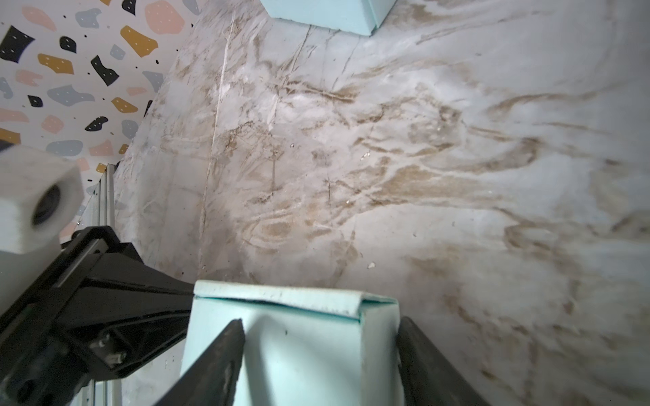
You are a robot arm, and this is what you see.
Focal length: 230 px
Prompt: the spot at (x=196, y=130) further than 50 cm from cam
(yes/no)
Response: no

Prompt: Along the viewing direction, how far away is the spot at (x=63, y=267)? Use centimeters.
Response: 13.8 cm

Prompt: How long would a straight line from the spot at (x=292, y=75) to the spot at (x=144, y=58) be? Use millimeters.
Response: 445 mm

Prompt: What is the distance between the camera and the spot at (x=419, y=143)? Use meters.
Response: 0.119 m

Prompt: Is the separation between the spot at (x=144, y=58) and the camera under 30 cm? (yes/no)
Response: no

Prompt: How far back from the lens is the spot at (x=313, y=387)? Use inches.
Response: 3.0 in

